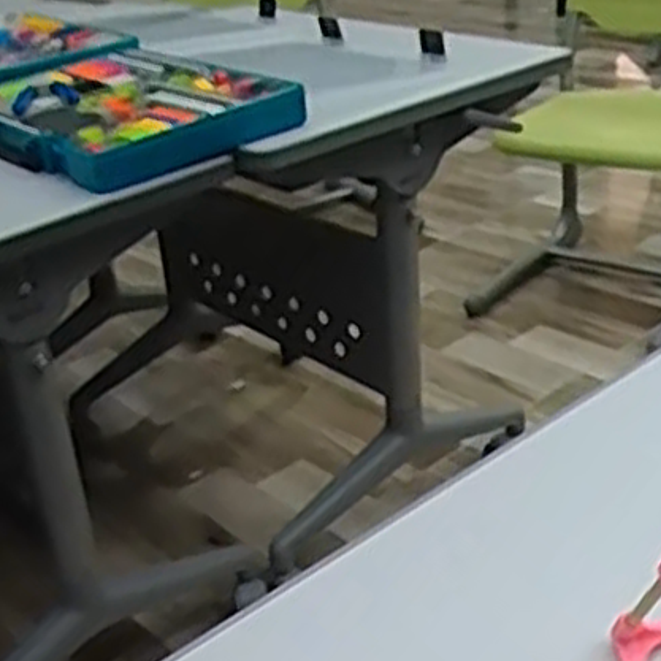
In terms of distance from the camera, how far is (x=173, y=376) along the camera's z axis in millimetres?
2071

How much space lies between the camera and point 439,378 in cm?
186.2

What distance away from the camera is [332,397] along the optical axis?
1924mm

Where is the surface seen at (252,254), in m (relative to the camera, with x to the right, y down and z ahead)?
(-0.118, -0.115, 1.639)

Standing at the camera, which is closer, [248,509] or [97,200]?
[97,200]

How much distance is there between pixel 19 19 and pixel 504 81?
0.800 metres

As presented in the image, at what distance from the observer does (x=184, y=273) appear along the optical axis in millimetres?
1773

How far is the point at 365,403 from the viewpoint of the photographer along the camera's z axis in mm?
1897

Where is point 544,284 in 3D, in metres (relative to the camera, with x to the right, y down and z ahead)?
(0.450, -0.096, 2.300)

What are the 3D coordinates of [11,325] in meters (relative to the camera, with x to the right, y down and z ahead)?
(-0.317, -0.005, 1.061)

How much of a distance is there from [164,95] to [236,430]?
99.0cm

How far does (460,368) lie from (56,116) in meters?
0.917

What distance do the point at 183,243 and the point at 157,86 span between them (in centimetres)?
51.1

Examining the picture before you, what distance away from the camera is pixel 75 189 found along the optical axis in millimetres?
1079

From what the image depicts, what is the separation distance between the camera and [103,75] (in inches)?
49.86

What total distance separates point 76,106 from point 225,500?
806mm

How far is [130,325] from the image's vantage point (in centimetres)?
202.1

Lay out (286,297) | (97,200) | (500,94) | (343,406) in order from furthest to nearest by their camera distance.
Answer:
(343,406) → (286,297) → (500,94) → (97,200)

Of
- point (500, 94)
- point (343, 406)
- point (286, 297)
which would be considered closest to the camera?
point (500, 94)

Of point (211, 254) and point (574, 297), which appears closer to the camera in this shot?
point (211, 254)

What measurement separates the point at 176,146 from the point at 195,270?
697 mm

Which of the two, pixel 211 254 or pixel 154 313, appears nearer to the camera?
pixel 211 254

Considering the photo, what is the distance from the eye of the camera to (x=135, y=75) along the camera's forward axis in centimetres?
125.1
